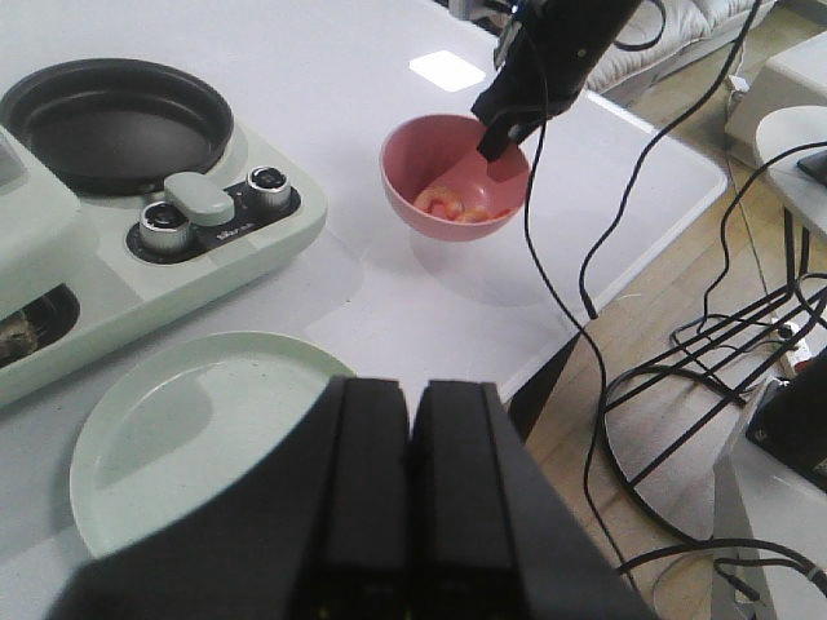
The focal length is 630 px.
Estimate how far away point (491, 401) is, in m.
0.105
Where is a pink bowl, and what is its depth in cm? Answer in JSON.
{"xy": [429, 145], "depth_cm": 59.3}
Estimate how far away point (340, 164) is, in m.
0.648
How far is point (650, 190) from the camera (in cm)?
74.2
